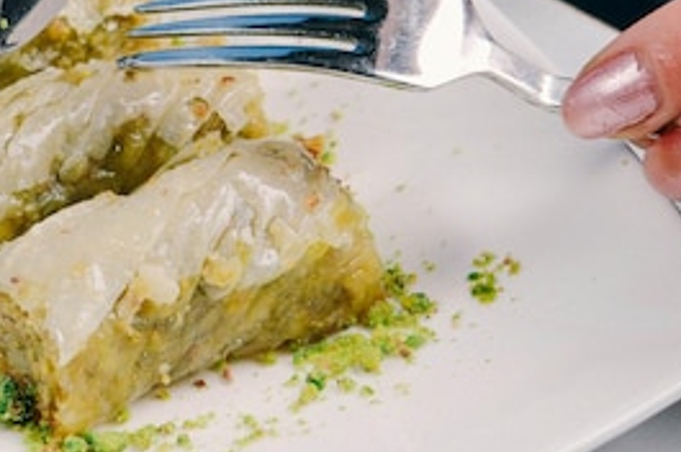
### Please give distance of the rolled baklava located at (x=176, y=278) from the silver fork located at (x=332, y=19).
6.2 centimetres

